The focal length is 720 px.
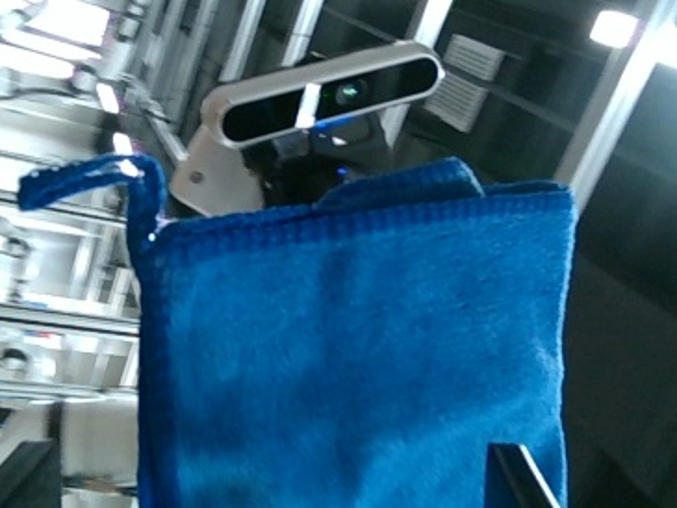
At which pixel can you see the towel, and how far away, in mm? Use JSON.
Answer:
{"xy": [351, 392], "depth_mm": 183}

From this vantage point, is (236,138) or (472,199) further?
(236,138)

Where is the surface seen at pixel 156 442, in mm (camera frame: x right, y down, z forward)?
(-41, 43, 164)

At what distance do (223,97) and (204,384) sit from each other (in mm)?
135

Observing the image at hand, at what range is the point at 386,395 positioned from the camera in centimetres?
18.7

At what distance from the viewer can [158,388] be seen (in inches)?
6.43

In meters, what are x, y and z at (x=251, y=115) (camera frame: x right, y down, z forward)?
(-0.033, -0.053, 0.270)

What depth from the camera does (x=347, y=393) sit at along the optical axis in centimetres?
18.3

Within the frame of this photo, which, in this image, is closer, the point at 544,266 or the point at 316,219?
the point at 316,219

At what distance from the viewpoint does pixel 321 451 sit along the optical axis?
0.592 ft

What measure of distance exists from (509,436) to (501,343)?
0.03m

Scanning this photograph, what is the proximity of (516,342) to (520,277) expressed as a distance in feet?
0.06

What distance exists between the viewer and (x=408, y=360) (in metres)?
0.19

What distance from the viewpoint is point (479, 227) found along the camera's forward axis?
196mm

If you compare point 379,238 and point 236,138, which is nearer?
point 379,238

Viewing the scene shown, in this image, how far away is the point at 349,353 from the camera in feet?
0.60

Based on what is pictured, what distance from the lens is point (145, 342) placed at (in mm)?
164

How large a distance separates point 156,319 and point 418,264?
0.07 meters
